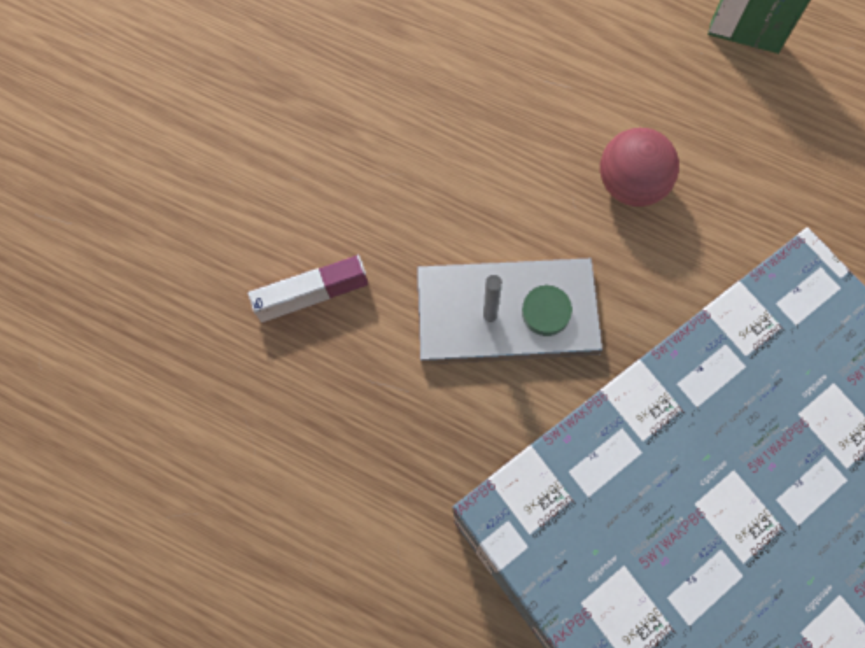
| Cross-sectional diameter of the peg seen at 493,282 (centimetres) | 0.7 |
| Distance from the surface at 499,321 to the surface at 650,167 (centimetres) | 10.4 |
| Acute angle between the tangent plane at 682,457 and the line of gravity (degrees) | 90 |
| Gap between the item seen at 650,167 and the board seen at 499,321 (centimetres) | 3.3 |
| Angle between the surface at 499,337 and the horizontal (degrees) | 0 |
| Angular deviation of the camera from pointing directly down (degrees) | 18 |
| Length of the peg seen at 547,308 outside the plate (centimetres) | 0.7 |
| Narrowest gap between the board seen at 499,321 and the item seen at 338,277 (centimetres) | 2.4 |
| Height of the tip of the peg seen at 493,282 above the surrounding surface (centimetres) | 4.5 |
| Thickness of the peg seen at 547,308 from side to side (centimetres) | 2.4 |
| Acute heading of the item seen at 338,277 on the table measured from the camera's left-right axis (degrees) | 20 |
